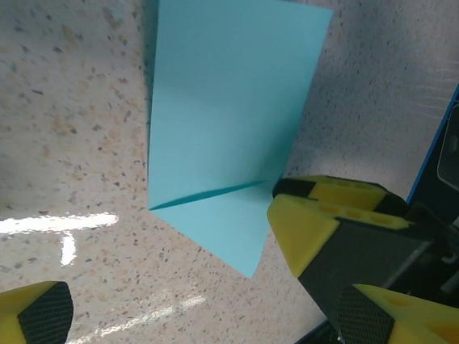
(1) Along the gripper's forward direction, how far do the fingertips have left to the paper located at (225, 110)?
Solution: ~9.0 centimetres.
